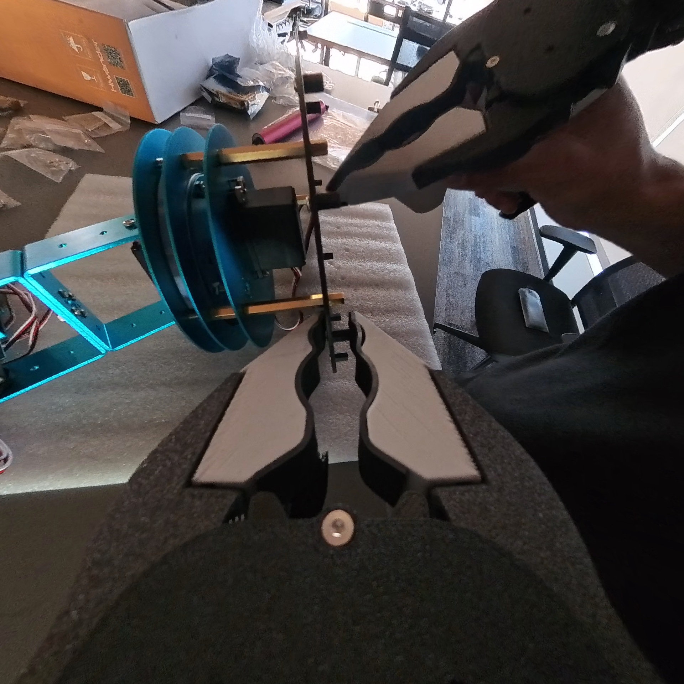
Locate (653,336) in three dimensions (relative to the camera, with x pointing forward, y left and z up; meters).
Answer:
(0.168, -0.182, 0.003)

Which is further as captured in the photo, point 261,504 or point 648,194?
point 648,194

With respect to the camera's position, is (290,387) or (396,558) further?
(290,387)

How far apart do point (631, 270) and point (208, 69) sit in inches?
60.08

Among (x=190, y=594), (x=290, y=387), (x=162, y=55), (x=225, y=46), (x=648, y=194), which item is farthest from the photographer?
(x=225, y=46)

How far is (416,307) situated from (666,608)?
0.217 meters

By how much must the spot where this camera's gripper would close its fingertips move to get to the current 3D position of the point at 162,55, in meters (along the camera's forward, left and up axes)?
(0.172, 0.203, 0.310)

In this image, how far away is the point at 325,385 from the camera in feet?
0.680

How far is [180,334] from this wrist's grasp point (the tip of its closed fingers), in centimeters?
13.0

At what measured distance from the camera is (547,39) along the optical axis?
134 millimetres

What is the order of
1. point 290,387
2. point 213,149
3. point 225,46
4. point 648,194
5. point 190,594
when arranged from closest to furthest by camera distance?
1. point 190,594
2. point 290,387
3. point 213,149
4. point 648,194
5. point 225,46

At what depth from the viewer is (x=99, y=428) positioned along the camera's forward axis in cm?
16.9

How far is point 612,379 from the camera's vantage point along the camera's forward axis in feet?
0.560

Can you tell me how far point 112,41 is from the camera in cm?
28.7

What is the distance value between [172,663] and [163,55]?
0.501 m

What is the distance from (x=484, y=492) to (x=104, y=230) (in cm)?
18.5

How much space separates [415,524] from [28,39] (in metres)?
0.553

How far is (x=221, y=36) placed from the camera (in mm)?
405

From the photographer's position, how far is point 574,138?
16.7cm

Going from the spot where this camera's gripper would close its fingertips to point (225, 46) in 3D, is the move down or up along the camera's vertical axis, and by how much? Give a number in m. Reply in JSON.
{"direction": "up", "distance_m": 0.417}

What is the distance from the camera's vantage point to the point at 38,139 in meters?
0.283

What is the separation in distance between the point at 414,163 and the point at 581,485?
210mm

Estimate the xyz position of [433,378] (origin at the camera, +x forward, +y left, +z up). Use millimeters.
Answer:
(92, -29, -12)

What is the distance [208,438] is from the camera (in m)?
0.072

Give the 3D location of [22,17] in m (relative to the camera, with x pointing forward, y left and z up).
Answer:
(0.289, 0.321, 0.327)

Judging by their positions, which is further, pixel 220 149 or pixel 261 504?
pixel 220 149

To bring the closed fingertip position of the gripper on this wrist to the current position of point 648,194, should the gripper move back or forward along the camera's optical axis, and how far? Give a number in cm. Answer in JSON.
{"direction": "forward", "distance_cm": 3.8}
